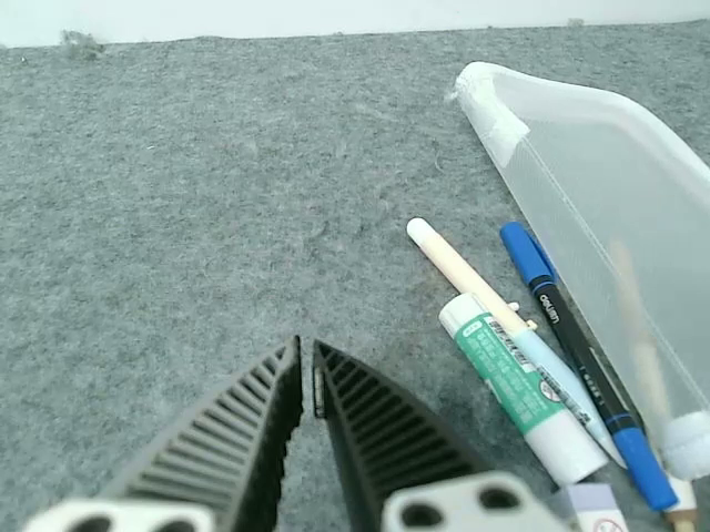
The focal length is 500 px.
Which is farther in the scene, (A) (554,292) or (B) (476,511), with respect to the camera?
(A) (554,292)

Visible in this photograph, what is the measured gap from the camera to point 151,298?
0.26 metres

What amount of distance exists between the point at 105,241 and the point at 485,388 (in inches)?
8.48

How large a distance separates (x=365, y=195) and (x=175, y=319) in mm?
128

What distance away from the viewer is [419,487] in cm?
8.2

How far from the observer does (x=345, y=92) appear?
14.11 inches

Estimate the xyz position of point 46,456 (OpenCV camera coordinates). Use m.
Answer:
(-0.126, 0.076, 0.205)

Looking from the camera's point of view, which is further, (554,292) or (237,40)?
(237,40)

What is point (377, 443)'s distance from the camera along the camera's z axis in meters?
0.09

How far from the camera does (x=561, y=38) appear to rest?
40.5 centimetres

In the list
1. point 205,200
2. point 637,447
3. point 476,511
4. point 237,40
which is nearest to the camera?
point 476,511

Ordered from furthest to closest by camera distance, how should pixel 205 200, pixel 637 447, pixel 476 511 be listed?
pixel 205 200 > pixel 637 447 > pixel 476 511

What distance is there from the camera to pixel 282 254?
0.27 meters

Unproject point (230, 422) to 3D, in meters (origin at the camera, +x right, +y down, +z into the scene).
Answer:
(-0.024, 0.030, 0.098)

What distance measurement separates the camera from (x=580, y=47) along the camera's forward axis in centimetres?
39.8

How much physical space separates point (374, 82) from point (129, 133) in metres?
0.17

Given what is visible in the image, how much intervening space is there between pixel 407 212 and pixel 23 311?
0.21m

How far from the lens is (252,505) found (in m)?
0.08

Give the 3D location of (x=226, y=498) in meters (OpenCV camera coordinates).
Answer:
(-0.020, 0.036, 0.080)

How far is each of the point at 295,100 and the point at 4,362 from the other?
237 millimetres

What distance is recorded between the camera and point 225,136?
0.33m

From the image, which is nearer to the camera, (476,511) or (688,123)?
(476,511)

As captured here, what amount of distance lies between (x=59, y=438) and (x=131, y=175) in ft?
0.54
